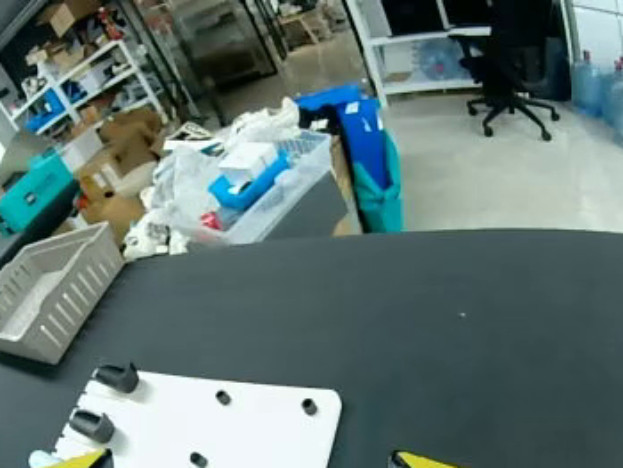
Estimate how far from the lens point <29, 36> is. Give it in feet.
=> 11 ft
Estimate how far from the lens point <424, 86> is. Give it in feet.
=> 9 ft
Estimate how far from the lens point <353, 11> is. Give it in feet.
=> 8 ft
